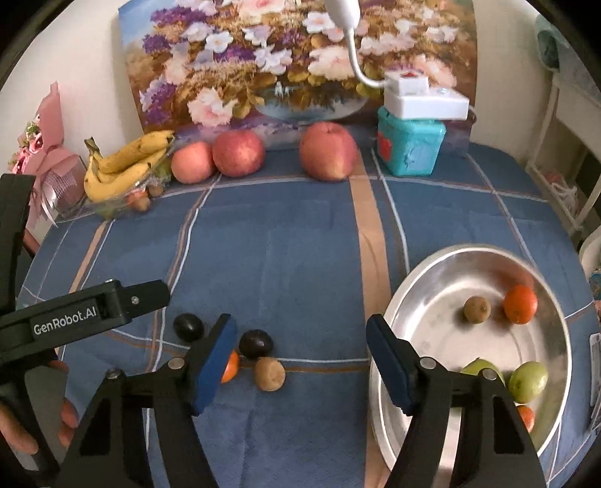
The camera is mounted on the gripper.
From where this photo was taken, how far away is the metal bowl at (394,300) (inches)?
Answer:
Approx. 6.0 in.
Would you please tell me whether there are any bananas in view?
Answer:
Yes, there are bananas in view.
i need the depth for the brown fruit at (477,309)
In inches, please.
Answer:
Approx. 5.8 in.
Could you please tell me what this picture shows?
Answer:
A gripper labelled GenRobot.AI is held over a table with a blue striped cloth, where various fruits and a round metal dish are set out in front of a floral picture.
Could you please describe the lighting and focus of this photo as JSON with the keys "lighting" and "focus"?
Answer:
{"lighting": "bright enough to see the table clearly", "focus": "mostly sharp"}
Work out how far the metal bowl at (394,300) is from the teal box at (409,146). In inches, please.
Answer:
Approx. 7.8 in.
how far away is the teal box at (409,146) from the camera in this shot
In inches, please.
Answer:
Approx. 9.3 in.
